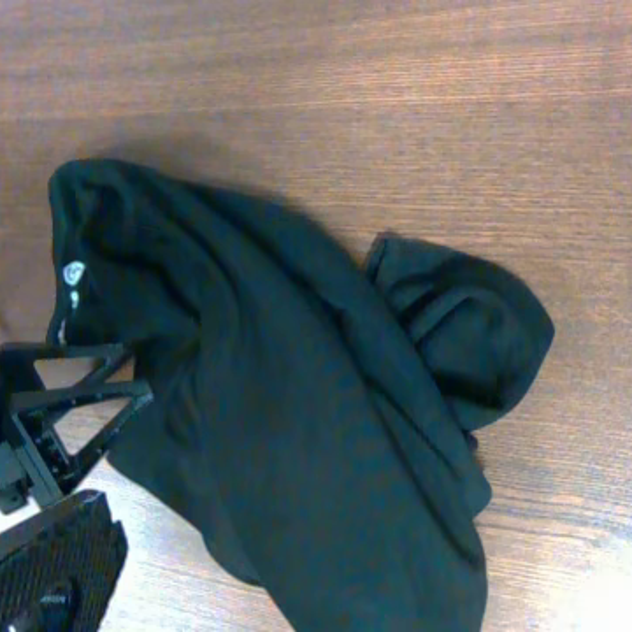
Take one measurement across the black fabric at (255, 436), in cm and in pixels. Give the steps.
True span ≈ 23.9 cm
Edges: (221, 564), (313, 223)
Span in pixels = √((313 - 221)² + (564 - 223)²) = 353 px
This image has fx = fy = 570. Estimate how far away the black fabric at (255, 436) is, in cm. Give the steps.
Depth = focal length · true span / span in pixels = 570 · 23.9 / 353 = 38.6 cm
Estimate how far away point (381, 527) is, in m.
0.34
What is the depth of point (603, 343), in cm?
34.3
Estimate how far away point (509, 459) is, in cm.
35.2
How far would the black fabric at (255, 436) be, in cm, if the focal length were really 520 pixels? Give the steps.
Depth = focal length · true span / span in pixels = 520 · 23.9 / 353 = 35.2 cm
